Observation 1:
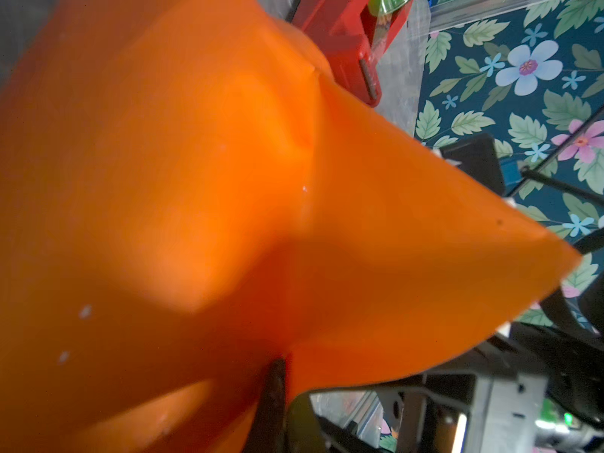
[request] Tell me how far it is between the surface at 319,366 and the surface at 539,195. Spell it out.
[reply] Sixty-one centimetres.
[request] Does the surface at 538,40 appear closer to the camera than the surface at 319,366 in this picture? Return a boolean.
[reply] False
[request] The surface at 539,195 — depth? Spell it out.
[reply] Fifty centimetres.
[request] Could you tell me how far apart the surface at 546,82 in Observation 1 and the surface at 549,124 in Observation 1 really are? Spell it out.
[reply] Seven centimetres.
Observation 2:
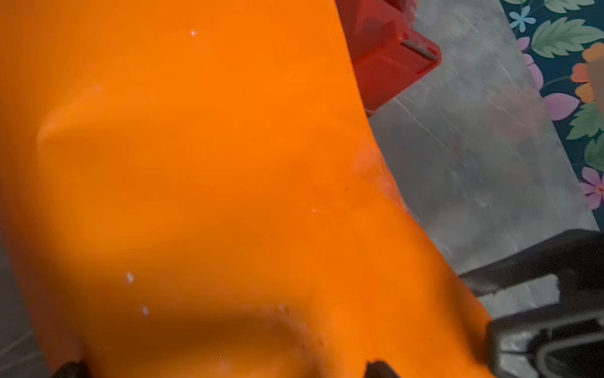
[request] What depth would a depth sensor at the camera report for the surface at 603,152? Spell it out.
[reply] Sixty-two centimetres.
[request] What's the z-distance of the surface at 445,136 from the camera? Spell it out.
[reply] Thirty-eight centimetres.
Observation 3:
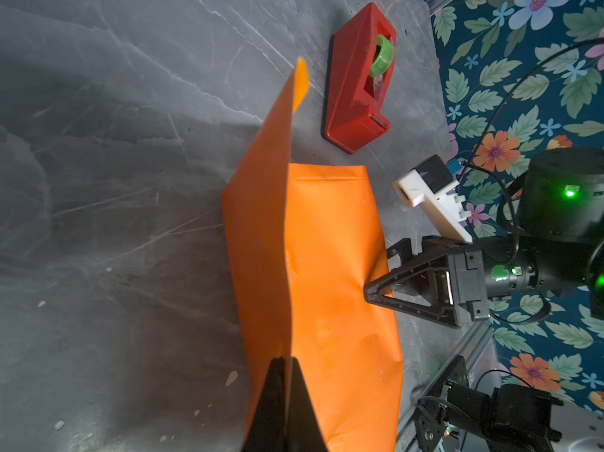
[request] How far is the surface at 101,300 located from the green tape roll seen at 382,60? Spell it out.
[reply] Thirty-seven centimetres.
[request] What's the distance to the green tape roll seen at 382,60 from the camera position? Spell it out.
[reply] Thirty-two centimetres.
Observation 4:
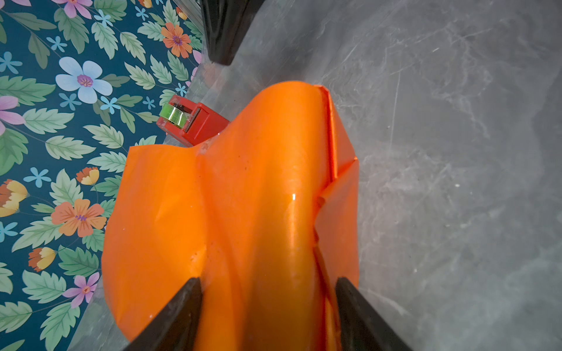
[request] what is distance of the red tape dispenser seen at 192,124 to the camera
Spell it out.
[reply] Twenty-three centimetres.
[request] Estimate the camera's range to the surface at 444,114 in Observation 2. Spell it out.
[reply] Thirty-nine centimetres.
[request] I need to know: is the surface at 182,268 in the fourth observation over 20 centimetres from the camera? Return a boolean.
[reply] False
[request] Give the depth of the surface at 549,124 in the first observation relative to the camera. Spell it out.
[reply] Forty-nine centimetres.
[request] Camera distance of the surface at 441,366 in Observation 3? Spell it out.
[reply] Forty-nine centimetres.
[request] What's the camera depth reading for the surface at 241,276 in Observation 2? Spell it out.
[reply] Ten centimetres.
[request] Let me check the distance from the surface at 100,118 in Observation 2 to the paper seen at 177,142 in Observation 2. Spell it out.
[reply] Two centimetres.
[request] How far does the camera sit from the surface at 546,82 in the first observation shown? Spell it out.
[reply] Forty-nine centimetres.
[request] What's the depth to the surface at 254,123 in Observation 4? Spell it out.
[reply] Ten centimetres.
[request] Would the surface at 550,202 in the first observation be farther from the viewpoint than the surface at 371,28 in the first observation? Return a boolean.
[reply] True
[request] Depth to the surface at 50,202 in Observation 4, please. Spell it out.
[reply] Thirty-eight centimetres.
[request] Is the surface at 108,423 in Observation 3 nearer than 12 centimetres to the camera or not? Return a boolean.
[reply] False
